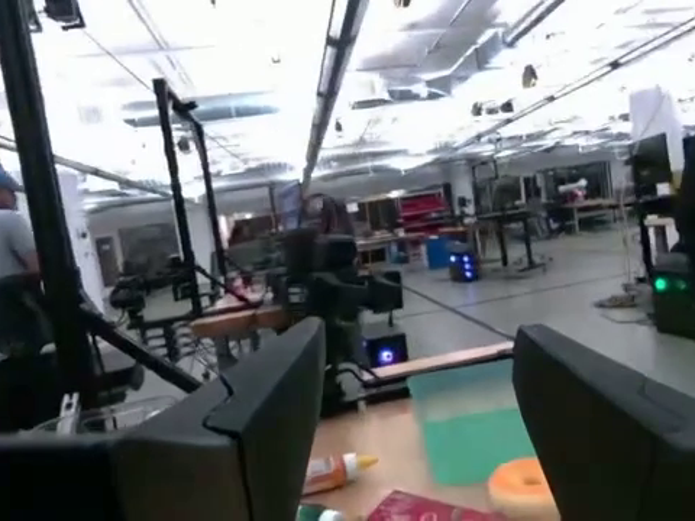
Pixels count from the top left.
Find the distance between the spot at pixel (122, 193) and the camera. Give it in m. I'd estimate 5.220 metres.
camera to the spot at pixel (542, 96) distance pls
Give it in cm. 534.5 centimetres, roughly.
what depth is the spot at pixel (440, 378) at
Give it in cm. Close to 65.9 centimetres.
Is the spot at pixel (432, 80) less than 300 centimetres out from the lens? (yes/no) no
